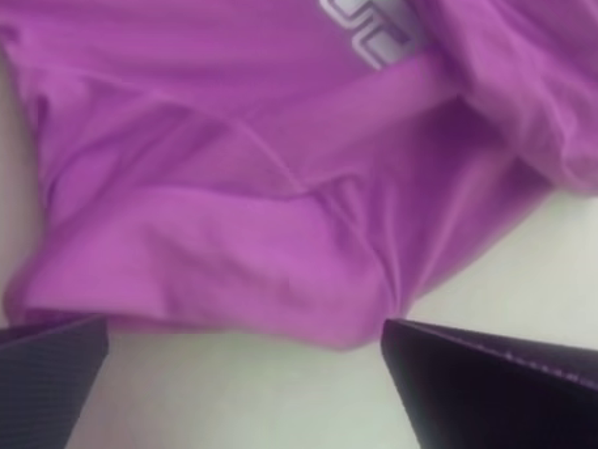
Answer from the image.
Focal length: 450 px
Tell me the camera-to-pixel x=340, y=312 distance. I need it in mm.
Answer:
161 mm
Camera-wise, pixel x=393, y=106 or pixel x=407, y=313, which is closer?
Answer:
Pixel x=393, y=106
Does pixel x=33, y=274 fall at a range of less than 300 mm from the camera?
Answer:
Yep
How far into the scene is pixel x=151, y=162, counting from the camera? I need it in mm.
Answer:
156 mm
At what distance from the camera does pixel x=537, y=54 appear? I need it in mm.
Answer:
154 mm
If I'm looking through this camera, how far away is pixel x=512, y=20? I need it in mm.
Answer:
157 mm
